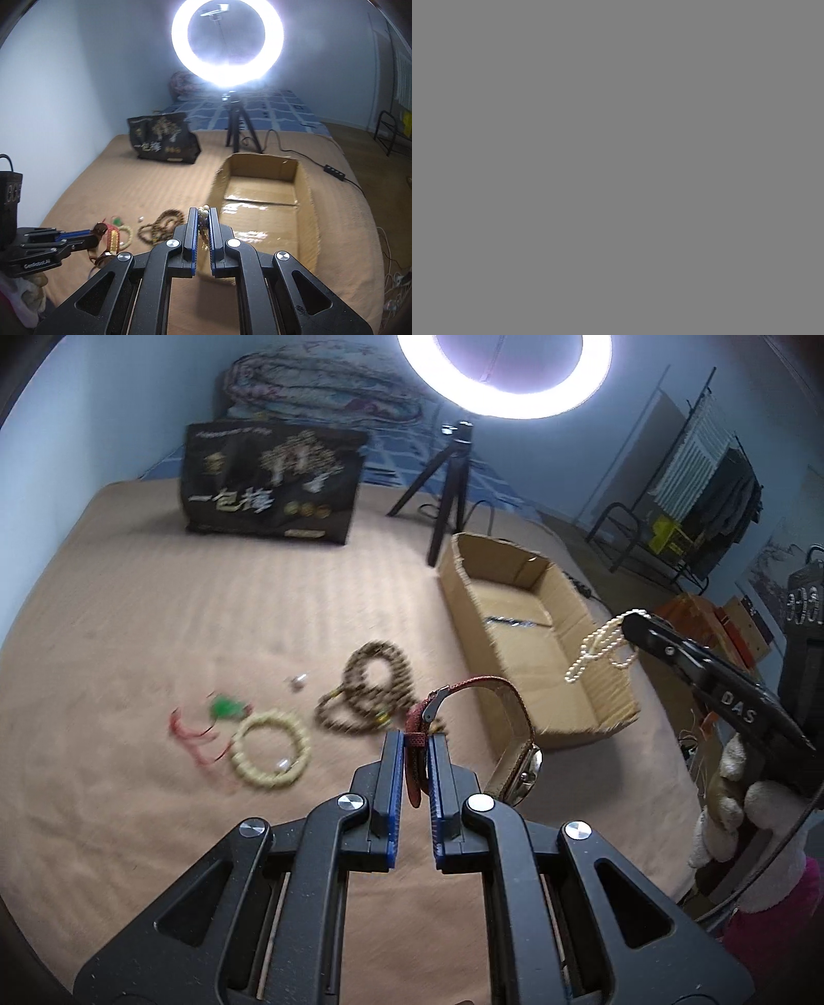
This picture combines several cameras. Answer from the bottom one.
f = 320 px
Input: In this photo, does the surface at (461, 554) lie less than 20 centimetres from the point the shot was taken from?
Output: nope
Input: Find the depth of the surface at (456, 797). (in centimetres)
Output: The camera is 7.8 centimetres from the surface at (456, 797).
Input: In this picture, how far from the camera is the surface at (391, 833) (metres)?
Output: I'd estimate 0.068 metres.
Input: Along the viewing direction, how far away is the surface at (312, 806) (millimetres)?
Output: About 199 millimetres.
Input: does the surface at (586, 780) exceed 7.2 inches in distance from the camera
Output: yep
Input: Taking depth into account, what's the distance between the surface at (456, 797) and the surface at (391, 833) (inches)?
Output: Straight line: 0.8 inches.
